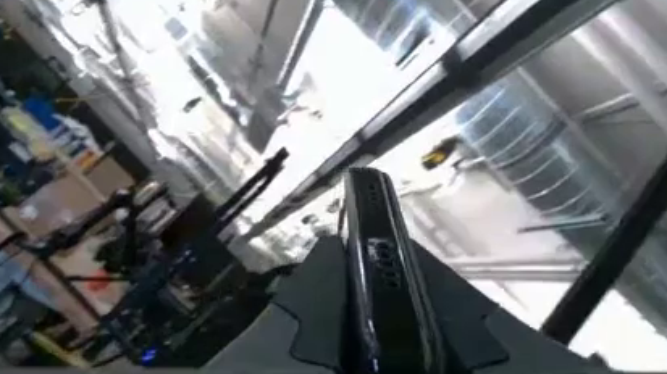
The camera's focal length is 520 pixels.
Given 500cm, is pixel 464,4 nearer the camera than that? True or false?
true
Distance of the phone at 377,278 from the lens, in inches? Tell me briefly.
The phone at 377,278 sits 3.2in from the camera.
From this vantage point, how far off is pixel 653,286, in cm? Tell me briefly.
The estimated depth of pixel 653,286 from the camera is 294.9cm.
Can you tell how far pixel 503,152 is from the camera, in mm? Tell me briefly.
In camera coordinates, pixel 503,152 has a depth of 3054mm.
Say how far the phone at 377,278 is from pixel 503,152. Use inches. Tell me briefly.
Going straight from the phone at 377,278 to pixel 503,152 covers 123.5in.
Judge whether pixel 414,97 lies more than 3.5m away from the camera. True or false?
false
